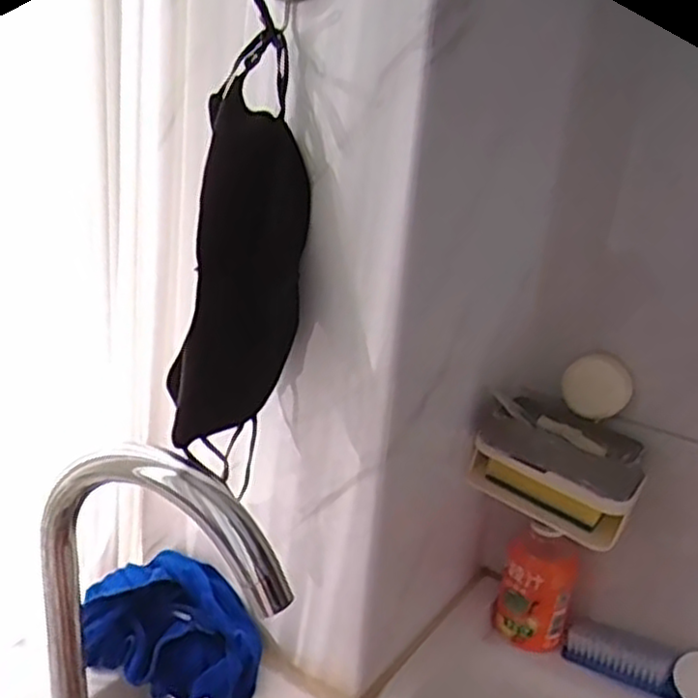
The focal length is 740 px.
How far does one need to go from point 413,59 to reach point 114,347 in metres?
0.336

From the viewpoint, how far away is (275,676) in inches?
24.48

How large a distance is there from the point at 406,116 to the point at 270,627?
1.447 feet

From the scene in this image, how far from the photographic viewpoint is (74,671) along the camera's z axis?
49.0cm

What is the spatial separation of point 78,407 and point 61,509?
0.676ft

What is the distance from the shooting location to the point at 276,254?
1.648 ft

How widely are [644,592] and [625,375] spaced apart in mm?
198

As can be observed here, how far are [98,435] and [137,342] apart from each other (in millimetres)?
88

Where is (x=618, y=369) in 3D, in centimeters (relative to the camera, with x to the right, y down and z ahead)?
(22.5, 1.7, 62.0)

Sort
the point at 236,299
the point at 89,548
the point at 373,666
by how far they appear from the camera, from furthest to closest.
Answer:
the point at 89,548
the point at 373,666
the point at 236,299

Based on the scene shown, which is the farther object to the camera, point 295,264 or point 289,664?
point 289,664

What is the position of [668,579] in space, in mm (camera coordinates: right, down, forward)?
(277, 200, 645)

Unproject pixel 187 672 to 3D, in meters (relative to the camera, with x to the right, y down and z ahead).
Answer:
(-0.129, 0.257, 0.585)

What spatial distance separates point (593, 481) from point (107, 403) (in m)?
0.405

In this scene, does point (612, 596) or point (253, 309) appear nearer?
point (253, 309)

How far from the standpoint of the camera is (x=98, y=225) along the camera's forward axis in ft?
1.856

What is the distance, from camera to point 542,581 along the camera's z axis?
677 mm

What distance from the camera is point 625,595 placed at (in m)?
0.667

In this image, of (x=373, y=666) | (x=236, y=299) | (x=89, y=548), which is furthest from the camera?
(x=89, y=548)

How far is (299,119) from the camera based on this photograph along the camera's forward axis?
51.6 centimetres

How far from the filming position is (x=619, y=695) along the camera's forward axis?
0.661m

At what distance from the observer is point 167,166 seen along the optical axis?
60.7 centimetres

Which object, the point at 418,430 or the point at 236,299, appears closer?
the point at 236,299
